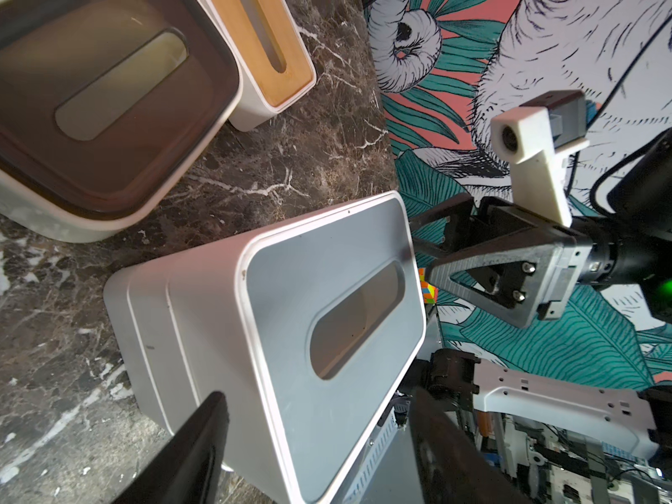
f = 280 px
estimated depth of the point at <118, 195>	6 in.
estimated depth of the point at <297, 224>	5 in.
estimated depth of the point at <613, 376>	26 in.
estimated depth of the point at <627, 349>	25 in.
estimated depth of the point at <389, 423>	22 in.
